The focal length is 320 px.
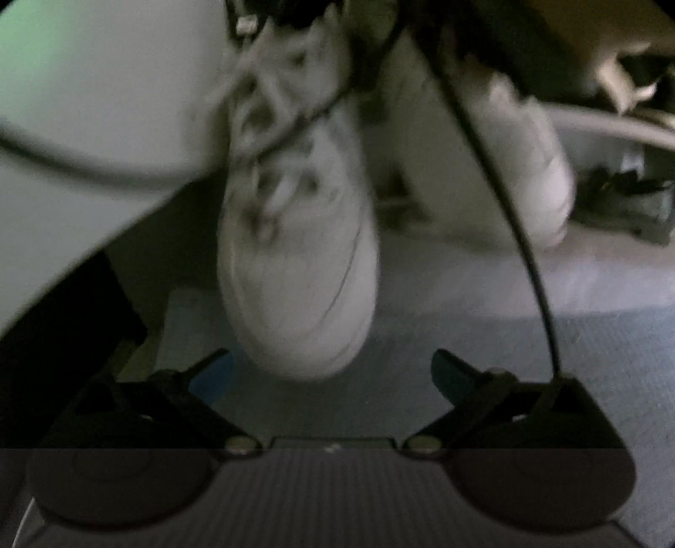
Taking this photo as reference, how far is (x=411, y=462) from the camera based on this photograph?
0.180 feet

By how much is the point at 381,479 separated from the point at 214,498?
0.031 m

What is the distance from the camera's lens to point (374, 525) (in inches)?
1.54

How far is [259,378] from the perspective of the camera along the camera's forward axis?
9.35 inches

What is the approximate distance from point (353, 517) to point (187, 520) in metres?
0.028

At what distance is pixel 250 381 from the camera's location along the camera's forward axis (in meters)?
0.237

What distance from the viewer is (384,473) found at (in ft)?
0.171

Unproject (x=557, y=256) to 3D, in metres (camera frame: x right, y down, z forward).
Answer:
(0.260, -0.030, 0.301)

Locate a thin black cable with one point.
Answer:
[498, 189]

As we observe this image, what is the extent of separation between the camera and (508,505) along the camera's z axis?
3.8 cm

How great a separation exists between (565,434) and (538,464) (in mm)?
15

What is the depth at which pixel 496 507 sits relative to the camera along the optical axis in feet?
0.126

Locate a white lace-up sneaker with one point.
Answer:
(295, 252)

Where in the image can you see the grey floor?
(484, 358)

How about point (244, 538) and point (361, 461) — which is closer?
point (244, 538)

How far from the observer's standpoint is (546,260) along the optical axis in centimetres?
30.0

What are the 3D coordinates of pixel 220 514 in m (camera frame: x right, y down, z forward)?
(-0.019, 0.039, 0.039)
